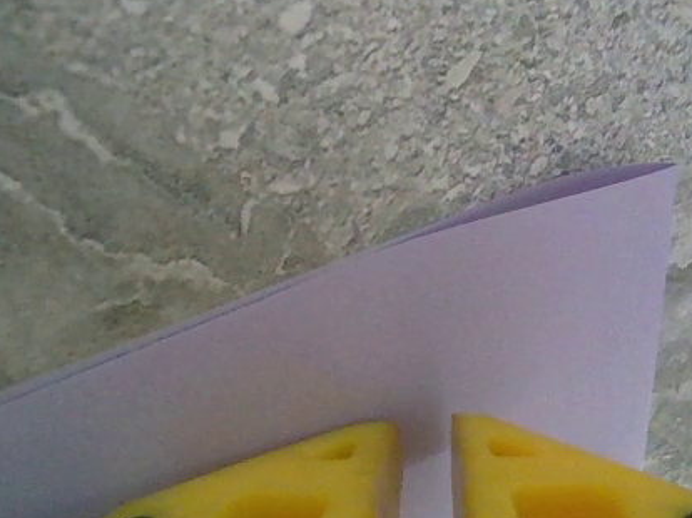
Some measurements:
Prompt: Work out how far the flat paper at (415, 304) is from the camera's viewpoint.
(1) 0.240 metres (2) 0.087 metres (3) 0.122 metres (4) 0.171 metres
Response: (2) 0.087 metres

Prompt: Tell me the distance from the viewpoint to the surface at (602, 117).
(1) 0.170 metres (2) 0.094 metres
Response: (2) 0.094 metres

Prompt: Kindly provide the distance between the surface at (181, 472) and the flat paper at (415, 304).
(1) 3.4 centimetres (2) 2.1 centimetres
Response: (1) 3.4 centimetres

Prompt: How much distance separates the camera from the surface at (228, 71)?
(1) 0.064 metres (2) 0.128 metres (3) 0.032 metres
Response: (1) 0.064 metres

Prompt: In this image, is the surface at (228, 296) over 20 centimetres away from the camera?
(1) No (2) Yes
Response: (1) No

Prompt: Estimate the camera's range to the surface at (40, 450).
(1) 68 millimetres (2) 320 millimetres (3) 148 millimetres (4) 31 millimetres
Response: (1) 68 millimetres

